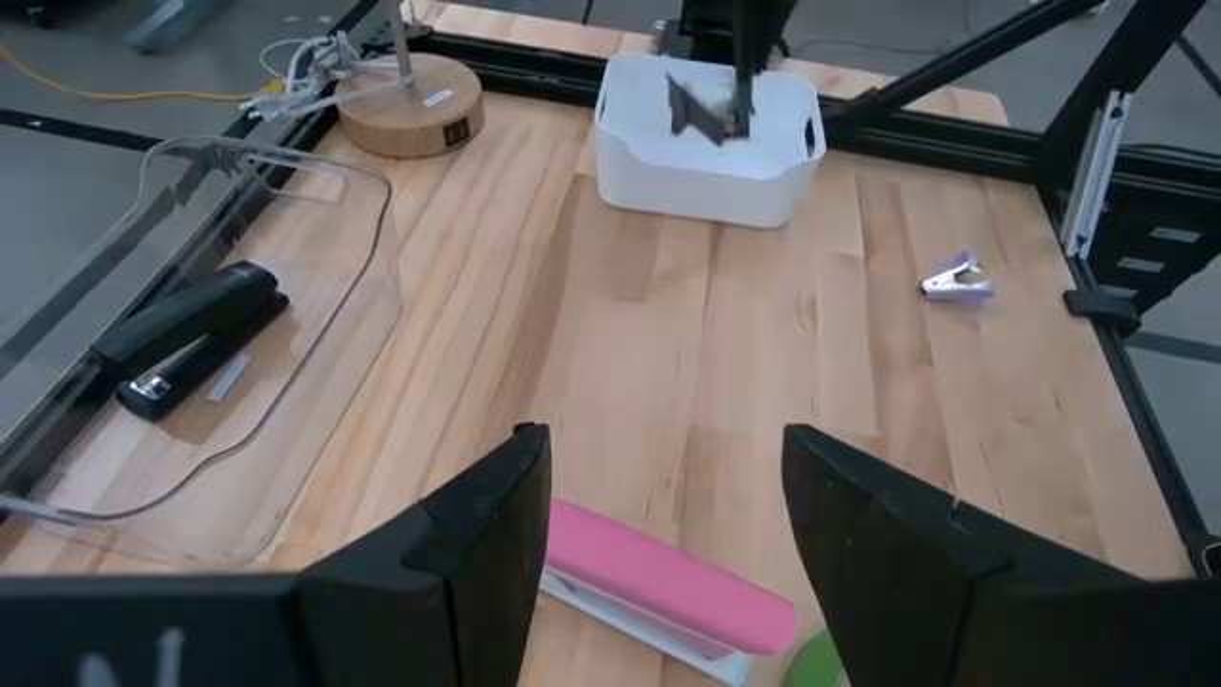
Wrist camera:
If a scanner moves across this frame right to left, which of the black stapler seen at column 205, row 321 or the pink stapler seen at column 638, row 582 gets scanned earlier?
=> the pink stapler
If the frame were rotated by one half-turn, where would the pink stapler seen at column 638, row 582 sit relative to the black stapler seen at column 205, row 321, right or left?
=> left
